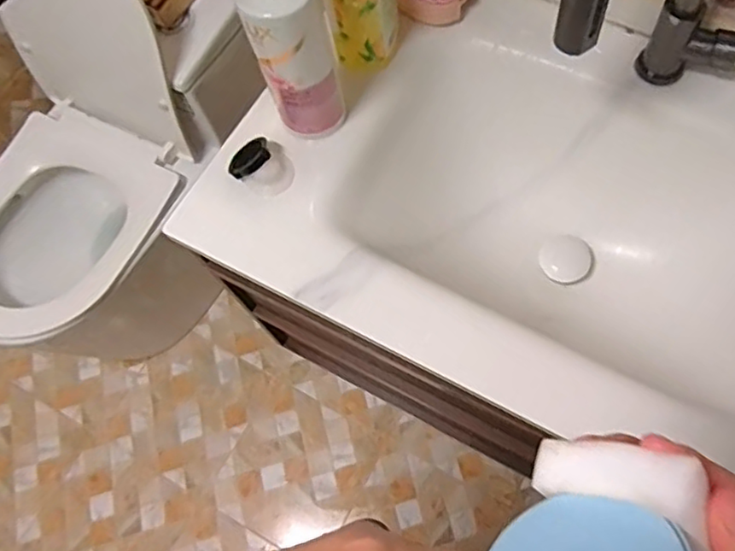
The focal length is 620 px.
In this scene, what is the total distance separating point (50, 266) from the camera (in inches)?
52.07

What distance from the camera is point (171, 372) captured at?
153.2 cm

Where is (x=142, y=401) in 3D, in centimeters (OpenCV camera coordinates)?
(-51.8, 29.4, 151.8)

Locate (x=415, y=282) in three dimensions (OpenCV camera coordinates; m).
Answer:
(0.054, 0.007, 0.663)

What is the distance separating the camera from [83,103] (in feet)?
4.33

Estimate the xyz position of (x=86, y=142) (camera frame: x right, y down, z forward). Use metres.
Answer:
(-0.562, -0.271, 1.322)

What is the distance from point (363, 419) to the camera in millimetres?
1403

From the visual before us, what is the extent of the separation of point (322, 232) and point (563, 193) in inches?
12.67

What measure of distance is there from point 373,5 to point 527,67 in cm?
20.7

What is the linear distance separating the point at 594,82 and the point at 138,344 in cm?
122.6

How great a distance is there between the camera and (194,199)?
0.71 metres

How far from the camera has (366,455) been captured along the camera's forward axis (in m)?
1.37

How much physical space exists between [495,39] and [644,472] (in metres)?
0.66

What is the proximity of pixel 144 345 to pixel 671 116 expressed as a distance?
4.185ft

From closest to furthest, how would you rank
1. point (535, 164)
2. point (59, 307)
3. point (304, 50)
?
point (304, 50) < point (535, 164) < point (59, 307)

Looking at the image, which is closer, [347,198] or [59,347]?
[347,198]

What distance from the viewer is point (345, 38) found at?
2.317 ft

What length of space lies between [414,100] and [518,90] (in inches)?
5.09

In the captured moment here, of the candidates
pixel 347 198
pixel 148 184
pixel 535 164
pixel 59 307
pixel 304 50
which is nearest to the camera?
pixel 304 50

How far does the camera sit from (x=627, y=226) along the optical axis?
0.76 metres

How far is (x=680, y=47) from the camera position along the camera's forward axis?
63.7 cm

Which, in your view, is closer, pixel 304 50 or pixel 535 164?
pixel 304 50

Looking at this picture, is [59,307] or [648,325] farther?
[59,307]
